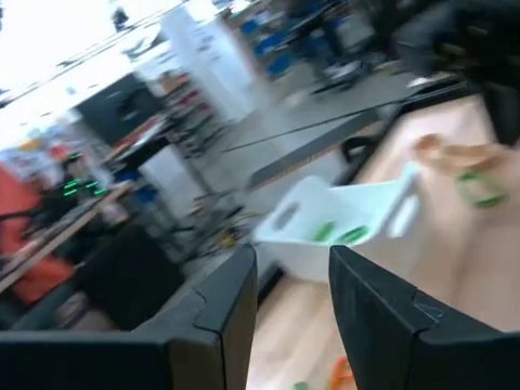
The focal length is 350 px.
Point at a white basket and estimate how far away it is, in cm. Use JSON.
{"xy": [363, 202], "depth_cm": 48.1}
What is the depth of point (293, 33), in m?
4.135
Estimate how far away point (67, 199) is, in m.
2.643
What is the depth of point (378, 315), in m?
0.071
